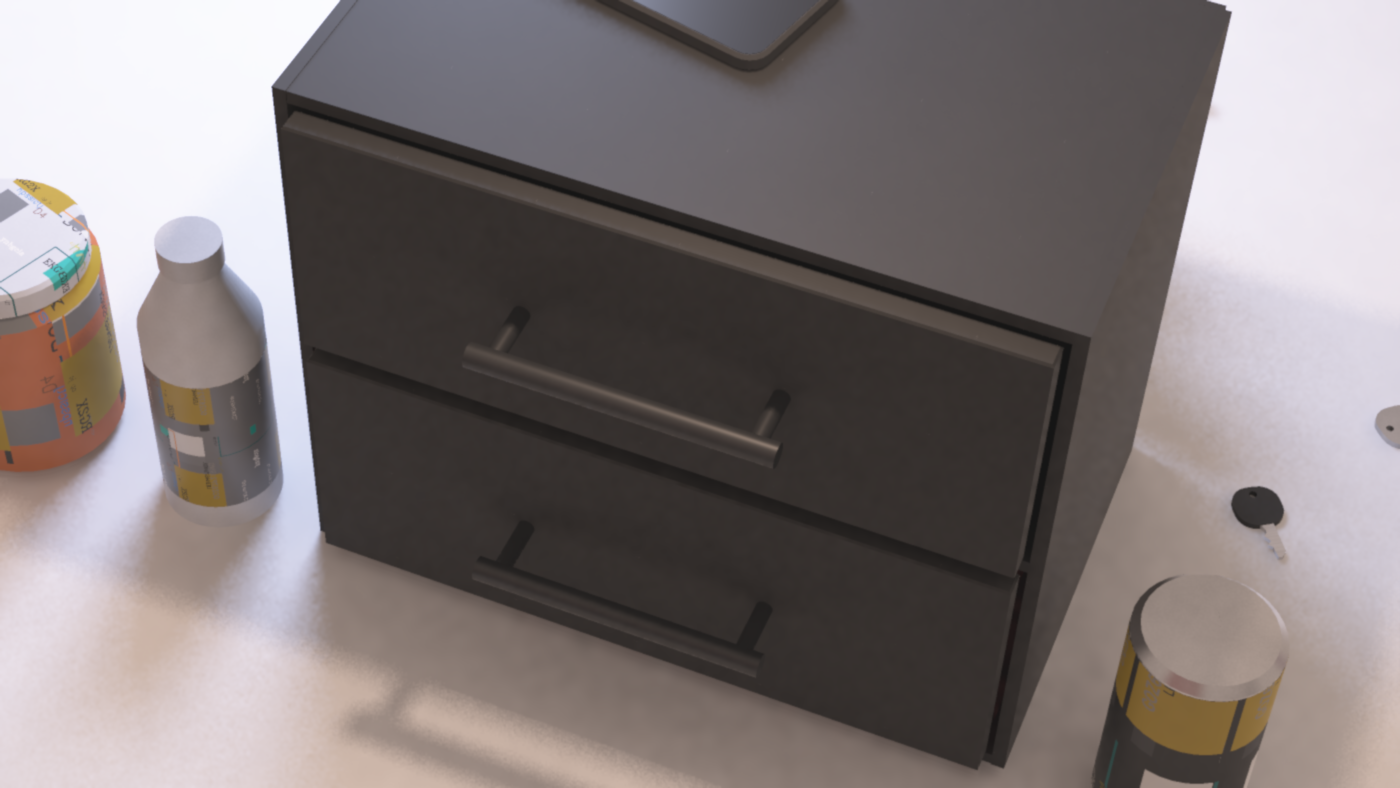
Tell me if the spot at (1289, 520) is farther away than the can at (1192, 686).
Options: No | Yes
=> Yes
Tell me if the spot at (582, 329) is farther away than the key at (1260, 514).
Options: No | Yes
=> No
Tell me if the spot at (1316, 409) is farther away than the spot at (711, 196).
Options: No | Yes
=> Yes
Would you say the spot at (56, 191) sits under 0.6 m away from the camera?
Options: No | Yes
=> No
Under 1 m from the camera, the bottle at (208, 380)?
Options: Yes | No
=> No
Any idea how far the key at (1260, 514) is from the spot at (582, 329)?
Options: 0.40 m | 0.73 m
=> 0.40 m
The spot at (226, 287) is how far from the camera?
Options: 1.20 m | 0.82 m | 1.75 m | 0.56 m
=> 1.20 m
